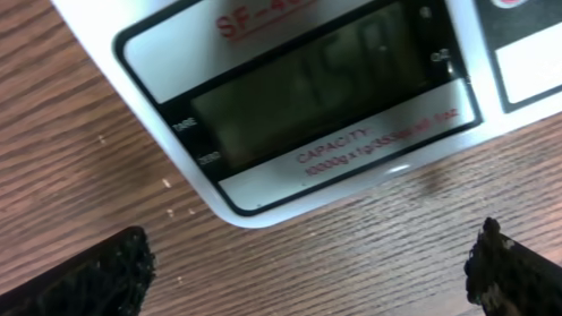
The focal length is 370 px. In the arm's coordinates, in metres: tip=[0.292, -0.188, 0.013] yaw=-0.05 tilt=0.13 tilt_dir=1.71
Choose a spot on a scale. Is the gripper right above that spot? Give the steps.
Scale: at (323, 48)
Where the gripper would land: (316, 203)
Gap right in the picture ≈ 0.001 m
Gap up in the picture ≈ 0.051 m
Picture right, in the arm's axes = (cos(yaw), sin(yaw)) = (cos(-0.05), sin(-0.05)) = (0.999, -0.050)
Picture up, in the arm's axes = (-sin(yaw), cos(yaw)) = (0.050, 0.999)
Move = gap right × picture right + gap up × picture up = 0.001 × (0.999, -0.050) + 0.051 × (0.050, 0.999) = (0.004, 0.051) m
New position = tip + move = (0.292, -0.188) + (0.004, 0.051) = (0.296, -0.137) m
Length of the move = √(0.004² + 0.051²) = 0.051 m
Lined up (within 0.02 m)? 0.051 ≥ 0.02, so no
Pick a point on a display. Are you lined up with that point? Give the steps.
Display: at (348, 74)
Where the gripper would land: (316, 203)
Gap right in the picture ≈ 0.007 m
Gap up in the picture ≈ 0.045 m
Picture right, in the arm's axes = (cos(yaw), sin(yaw)) = (cos(-0.05), sin(-0.05)) = (0.999, -0.050)
Picture up, in the arm's axes = (-sin(yaw), cos(yaw)) = (0.050, 0.999)
Move = gap right × picture right + gap up × picture up = 0.007 × (0.999, -0.050) + 0.045 × (0.050, 0.999) = (0.009, 0.045) m
New position = tip + move = (0.292, -0.188) + (0.009, 0.045) = (0.301, -0.143) m
Length of the move = √(0.009² + 0.045²) = 0.046 m
Lined up (within 0.02 m)? 0.046 ≥ 0.02, so no
